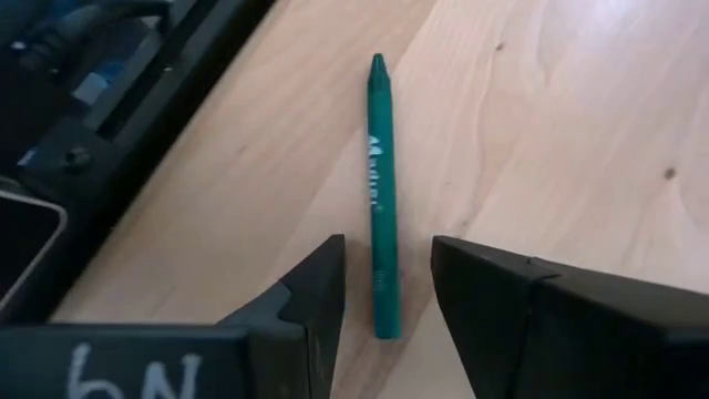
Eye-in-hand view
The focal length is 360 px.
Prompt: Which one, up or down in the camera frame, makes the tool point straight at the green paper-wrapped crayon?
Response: up

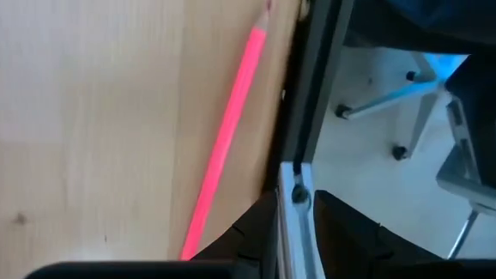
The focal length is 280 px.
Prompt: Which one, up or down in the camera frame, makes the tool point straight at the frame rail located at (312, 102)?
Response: up

